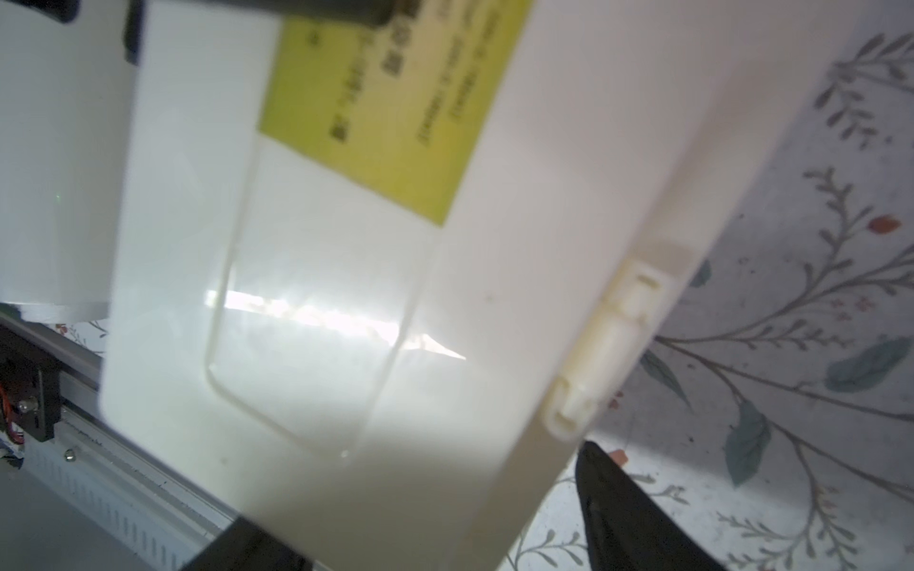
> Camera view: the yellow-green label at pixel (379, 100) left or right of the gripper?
left
